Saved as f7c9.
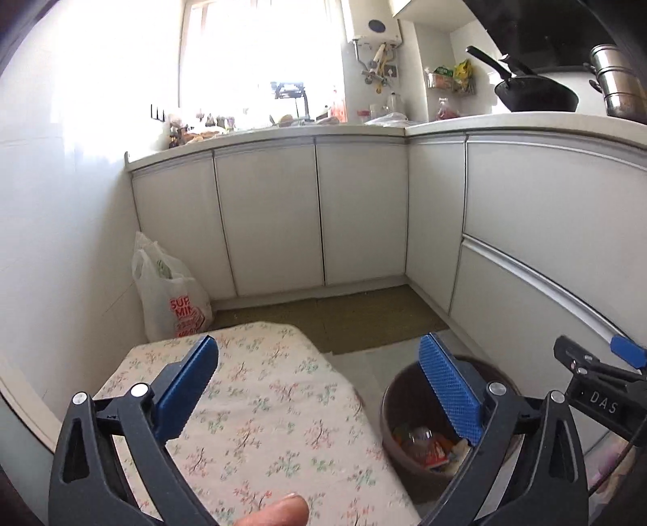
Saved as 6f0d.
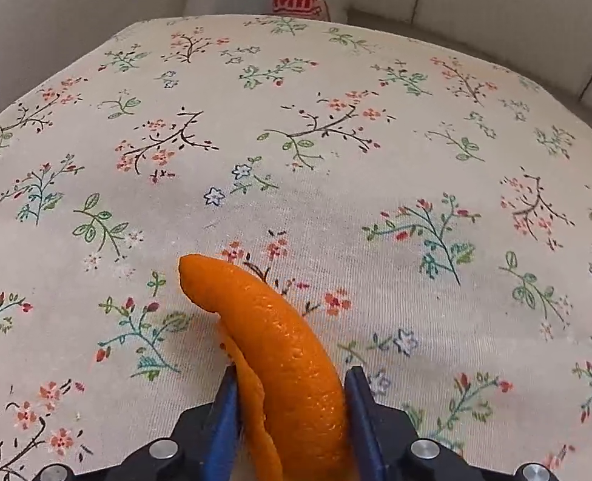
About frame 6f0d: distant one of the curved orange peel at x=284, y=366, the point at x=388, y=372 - the point at x=388, y=372
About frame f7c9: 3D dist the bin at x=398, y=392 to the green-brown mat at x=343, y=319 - 658 mm
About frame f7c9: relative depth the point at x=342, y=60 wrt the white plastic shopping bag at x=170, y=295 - 346 mm
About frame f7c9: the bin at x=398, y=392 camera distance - 386 mm
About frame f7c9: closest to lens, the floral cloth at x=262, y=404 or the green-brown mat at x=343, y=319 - the floral cloth
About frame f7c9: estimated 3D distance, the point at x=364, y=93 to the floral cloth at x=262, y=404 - 1682 mm
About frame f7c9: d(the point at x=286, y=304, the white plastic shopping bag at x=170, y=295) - 546 mm
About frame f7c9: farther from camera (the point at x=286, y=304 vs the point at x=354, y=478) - the point at x=286, y=304
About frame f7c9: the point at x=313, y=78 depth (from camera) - 1275 mm
